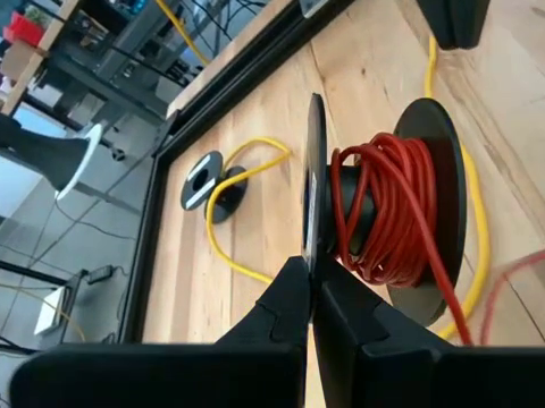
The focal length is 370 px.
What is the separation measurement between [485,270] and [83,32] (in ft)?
8.57

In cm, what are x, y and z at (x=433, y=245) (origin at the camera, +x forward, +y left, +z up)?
(9.4, -4.2, -1.1)

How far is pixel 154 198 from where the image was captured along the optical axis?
1.639 ft

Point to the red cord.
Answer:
(388,215)

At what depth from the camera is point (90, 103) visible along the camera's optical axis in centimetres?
323.8

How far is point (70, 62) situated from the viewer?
213.4 centimetres

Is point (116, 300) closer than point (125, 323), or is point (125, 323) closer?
point (125, 323)

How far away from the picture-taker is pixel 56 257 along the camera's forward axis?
11.925 feet

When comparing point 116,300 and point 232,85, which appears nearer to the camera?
point 232,85

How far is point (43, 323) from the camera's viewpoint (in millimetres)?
2457

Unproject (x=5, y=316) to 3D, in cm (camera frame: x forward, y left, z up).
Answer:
(344.3, 251.1, -106.1)

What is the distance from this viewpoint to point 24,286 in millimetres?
2864

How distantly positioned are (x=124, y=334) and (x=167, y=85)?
108.14 inches

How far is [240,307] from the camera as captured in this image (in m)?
0.30

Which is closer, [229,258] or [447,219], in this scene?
[447,219]

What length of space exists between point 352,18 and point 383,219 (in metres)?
0.33

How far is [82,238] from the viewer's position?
10.912ft

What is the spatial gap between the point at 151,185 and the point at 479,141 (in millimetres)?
416
